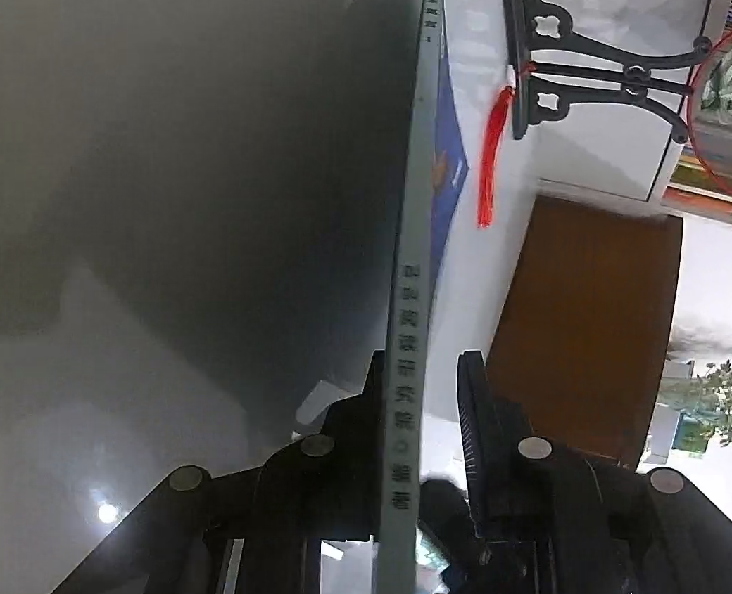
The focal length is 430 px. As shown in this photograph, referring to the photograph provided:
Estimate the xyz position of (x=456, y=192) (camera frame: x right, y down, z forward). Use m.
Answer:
(0.055, -0.065, 0.257)

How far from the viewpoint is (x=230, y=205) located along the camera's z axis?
0.354 ft

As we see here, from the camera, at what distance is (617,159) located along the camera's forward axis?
47.6 centimetres

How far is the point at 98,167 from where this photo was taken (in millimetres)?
70

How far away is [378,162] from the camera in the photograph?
0.561 ft

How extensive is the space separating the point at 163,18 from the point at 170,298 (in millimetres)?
64

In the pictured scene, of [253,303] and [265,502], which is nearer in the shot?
[265,502]

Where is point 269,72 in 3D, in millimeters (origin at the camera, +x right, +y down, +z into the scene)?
(-28, -59, 104)

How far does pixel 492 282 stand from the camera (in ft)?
1.48

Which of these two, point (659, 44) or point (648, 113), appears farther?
point (648, 113)

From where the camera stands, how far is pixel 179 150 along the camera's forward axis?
87mm

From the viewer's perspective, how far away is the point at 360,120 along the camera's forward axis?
15.0cm

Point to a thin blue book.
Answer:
(412, 234)

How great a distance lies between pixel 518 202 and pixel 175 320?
45.7 centimetres

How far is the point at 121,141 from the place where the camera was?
7.3cm

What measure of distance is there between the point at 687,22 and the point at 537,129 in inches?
9.80

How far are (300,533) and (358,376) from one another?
0.482 feet

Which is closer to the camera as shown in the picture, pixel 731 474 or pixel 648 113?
pixel 648 113
